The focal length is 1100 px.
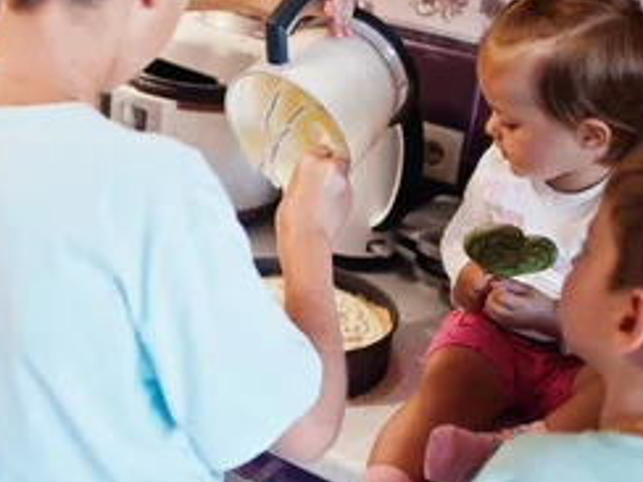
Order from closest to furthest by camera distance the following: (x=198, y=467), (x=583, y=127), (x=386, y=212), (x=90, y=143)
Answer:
1. (x=90, y=143)
2. (x=198, y=467)
3. (x=583, y=127)
4. (x=386, y=212)

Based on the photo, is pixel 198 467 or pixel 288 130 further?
pixel 288 130

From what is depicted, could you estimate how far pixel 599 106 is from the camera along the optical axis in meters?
1.14

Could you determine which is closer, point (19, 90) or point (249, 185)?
point (19, 90)

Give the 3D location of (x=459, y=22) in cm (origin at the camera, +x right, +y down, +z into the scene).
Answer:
(20, -31, 158)

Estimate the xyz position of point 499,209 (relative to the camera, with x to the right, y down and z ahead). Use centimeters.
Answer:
(20, -4, 125)

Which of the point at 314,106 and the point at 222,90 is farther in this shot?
the point at 222,90

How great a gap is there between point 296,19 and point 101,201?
0.54 meters

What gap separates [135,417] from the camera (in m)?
0.79

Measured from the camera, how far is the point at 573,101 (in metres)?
1.14

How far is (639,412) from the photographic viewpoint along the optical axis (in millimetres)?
887

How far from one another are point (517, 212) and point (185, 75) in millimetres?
549

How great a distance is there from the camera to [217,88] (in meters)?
1.46

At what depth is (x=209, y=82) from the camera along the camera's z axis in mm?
1525

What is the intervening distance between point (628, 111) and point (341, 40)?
0.30m

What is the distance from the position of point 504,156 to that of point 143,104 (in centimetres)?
50

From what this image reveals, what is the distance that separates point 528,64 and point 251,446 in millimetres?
539

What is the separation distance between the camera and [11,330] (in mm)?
730

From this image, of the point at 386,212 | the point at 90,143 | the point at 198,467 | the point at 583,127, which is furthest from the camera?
the point at 386,212

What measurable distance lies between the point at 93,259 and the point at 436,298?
2.72ft

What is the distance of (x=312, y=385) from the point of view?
82 centimetres

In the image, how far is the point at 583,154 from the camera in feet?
3.84

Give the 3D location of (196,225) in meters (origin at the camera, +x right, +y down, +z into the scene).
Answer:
(-0.08, -0.01, 0.73)
